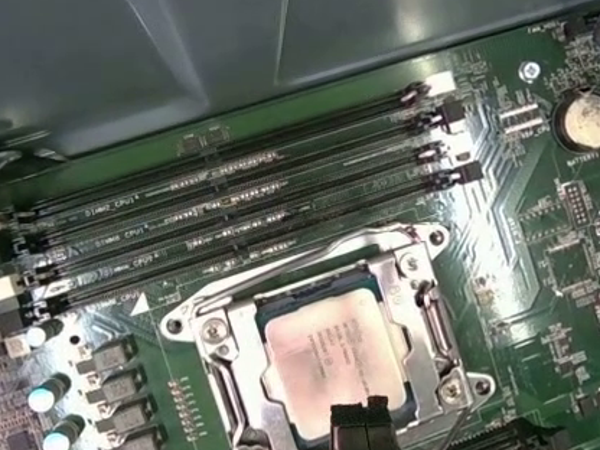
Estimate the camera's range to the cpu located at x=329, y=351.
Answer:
It's roughly 19.0 cm from the lens.
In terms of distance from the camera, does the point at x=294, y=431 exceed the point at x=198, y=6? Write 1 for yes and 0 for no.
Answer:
1
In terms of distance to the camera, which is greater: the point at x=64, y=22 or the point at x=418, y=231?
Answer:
The more distant is the point at x=418, y=231.
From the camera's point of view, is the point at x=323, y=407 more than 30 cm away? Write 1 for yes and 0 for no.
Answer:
0
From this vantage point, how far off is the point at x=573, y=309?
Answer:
20.5 cm from the camera.
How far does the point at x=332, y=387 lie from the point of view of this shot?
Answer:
It's 19.1 cm away.
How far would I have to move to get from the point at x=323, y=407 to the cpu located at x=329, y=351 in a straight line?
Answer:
Somewhere around 1.9 cm.
